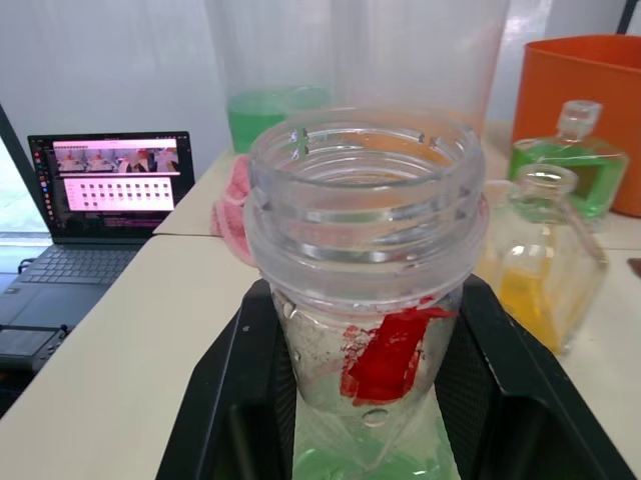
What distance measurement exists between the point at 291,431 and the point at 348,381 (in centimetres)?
1.4

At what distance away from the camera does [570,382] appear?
0.193ft

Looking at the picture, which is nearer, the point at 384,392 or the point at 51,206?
the point at 384,392

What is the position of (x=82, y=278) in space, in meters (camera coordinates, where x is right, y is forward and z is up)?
(-0.497, 0.828, -0.089)

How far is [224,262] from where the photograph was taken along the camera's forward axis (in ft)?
1.275

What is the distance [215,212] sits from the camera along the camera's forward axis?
18.61 inches

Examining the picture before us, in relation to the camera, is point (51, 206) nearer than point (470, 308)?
No

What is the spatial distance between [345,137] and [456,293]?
0.036 meters

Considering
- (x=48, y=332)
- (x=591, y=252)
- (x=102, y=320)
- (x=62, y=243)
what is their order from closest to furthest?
(x=591, y=252) < (x=102, y=320) < (x=48, y=332) < (x=62, y=243)

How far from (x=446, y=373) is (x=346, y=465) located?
0.115 feet

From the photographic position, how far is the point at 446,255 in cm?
5.9

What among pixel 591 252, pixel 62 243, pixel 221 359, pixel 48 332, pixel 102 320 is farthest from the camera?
pixel 62 243

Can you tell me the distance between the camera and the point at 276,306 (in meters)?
0.068

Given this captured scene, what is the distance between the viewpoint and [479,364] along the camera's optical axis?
6.0 cm

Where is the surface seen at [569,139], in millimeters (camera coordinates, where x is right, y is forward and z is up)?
(241, 373, 93)

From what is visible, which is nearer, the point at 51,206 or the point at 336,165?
the point at 336,165

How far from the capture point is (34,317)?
2.411 ft

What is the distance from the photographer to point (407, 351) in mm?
61

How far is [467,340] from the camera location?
0.064 m

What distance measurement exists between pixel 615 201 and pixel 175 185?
743 millimetres

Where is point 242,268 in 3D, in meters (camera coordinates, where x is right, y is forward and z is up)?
(-0.072, 0.379, -0.030)

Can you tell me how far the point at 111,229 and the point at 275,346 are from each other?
0.932 metres

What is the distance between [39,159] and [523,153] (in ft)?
2.926
